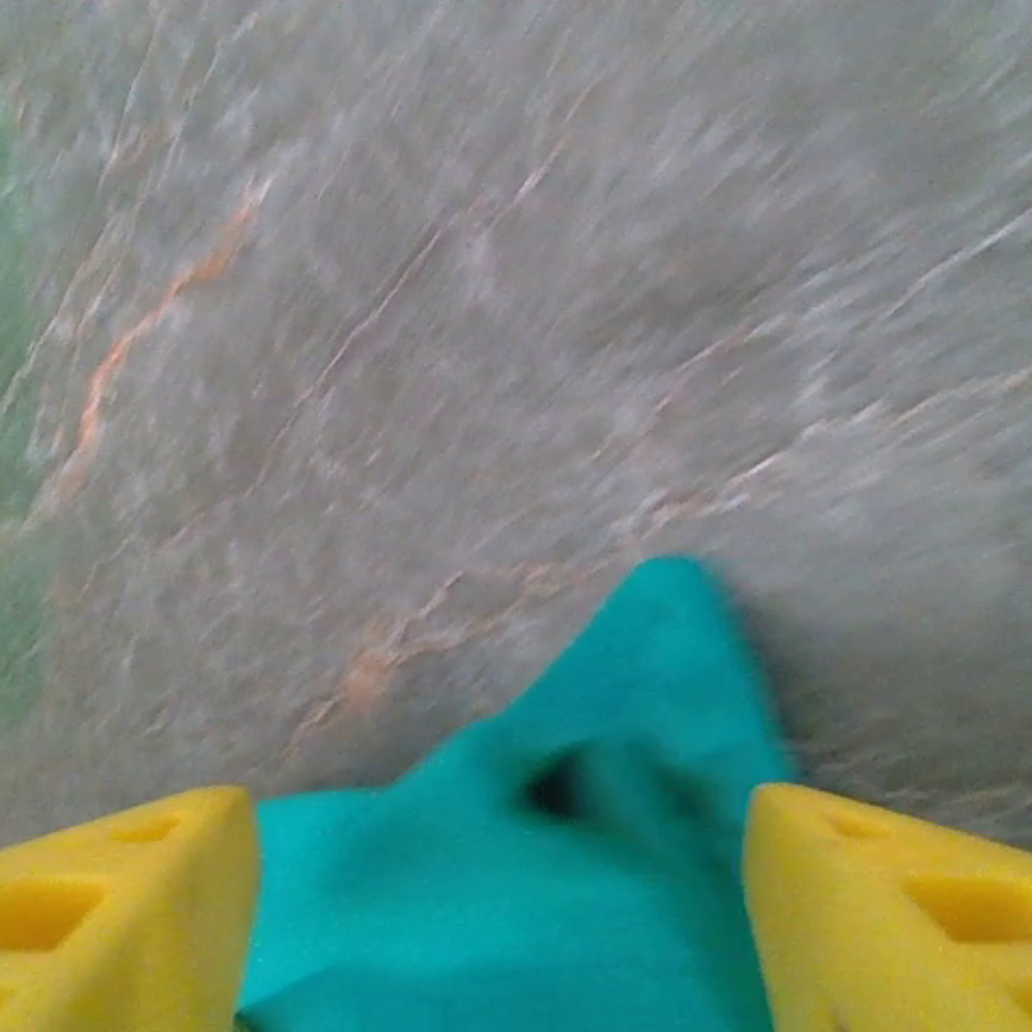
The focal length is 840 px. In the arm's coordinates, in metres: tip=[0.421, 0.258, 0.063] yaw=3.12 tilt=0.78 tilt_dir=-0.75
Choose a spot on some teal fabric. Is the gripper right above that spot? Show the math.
Teal fabric: at (540, 880)
Going straight down, the gripper lands at: (651, 756)
Offset right in the image ≈ -0.016 m
Offset up in the image ≈ -0.020 m
Image right, in the arm's axes = (cos(yaw), sin(yaw)) = (cos(3.12), sin(3.12)) = (-1.000, 0.022)
Image up, in the arm's axes = (-sin(yaw), cos(yaw)) = (-0.022, -1.000)
Move = offset right × image right + offset up × image up = -0.016 × (-1.000, 0.022) + (-0.020) × (-0.022, -1.000) = (0.016, 0.020) m
Target = tip + move = (0.421, 0.258) + (0.016, 0.020) = (0.437, 0.278) m
Length of the move = √(0.016² + 0.020²) = 0.026 m
Lined up (within 0.02 m)? 0.026 ≥ 0.02, so no
